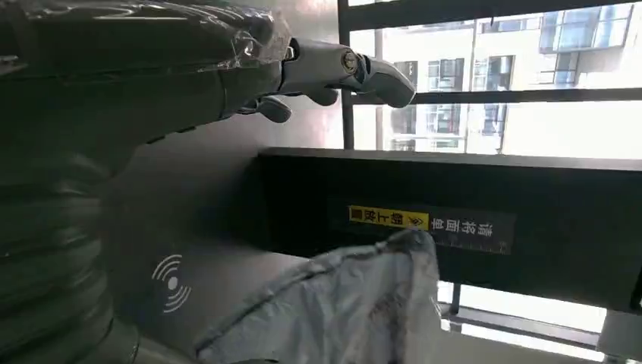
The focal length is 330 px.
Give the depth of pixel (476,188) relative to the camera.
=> 323 mm, roughly.
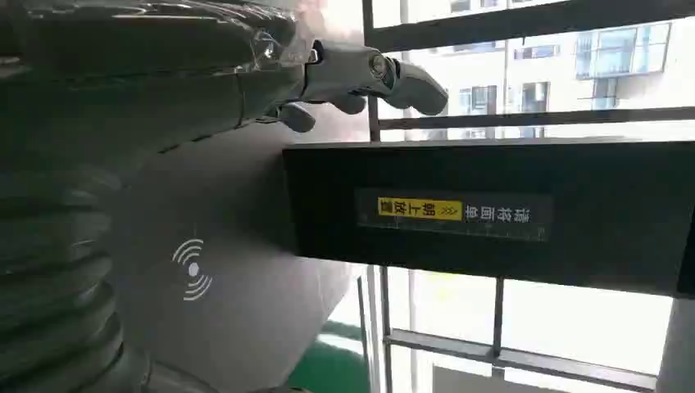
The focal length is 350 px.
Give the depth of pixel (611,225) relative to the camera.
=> 322 mm, roughly.
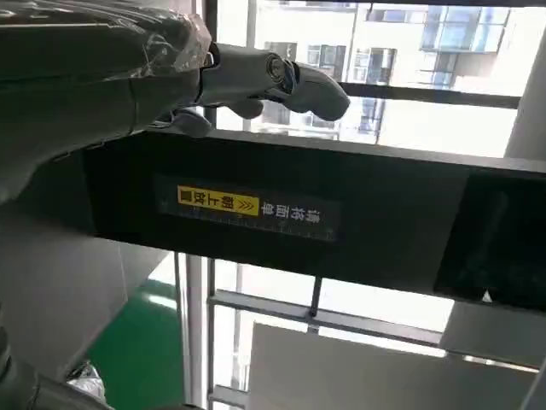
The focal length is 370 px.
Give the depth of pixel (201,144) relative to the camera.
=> 370 mm, roughly.
